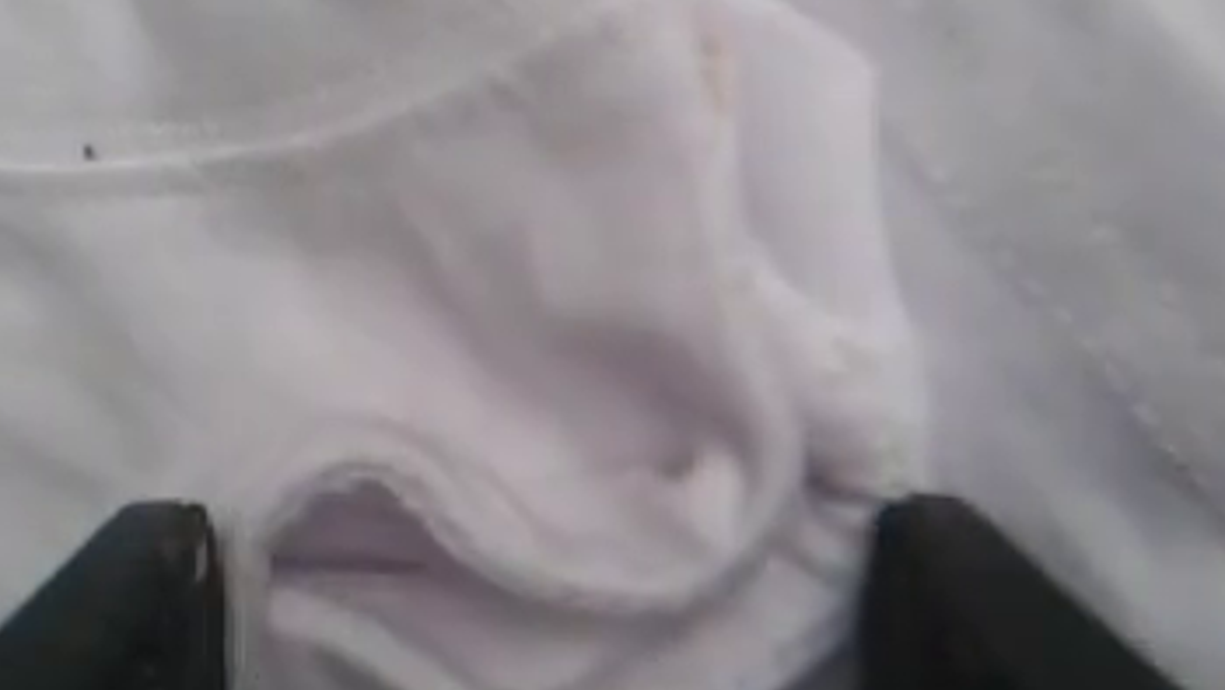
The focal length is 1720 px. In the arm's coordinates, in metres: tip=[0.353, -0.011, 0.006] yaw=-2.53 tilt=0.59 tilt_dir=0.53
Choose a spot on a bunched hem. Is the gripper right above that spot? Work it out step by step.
Bunched hem: at (575, 551)
Going straight down, the gripper lands at: (556, 638)
Gap right in the image ≈ 0.001 m
Gap up in the image ≈ 0.007 m
Image right, in the arm's axes = (cos(yaw), sin(yaw)) = (cos(-2.53), sin(-2.53)) = (-0.819, -0.574)
Image up, in the arm's axes = (-sin(yaw), cos(yaw)) = (0.574, -0.819)
Move = gap right × image right + gap up × image up = 0.001 × (-0.819, -0.574) + 0.007 × (0.574, -0.819) = (0.003, -0.006) m
New position = tip + move = (0.353, -0.011) + (0.003, -0.006) = (0.356, -0.017) m
Length of the move = √(0.003² + (-0.006)²) = 0.007 m
Lined up (within 0.02 m)? 0.007 < 0.02, so yes
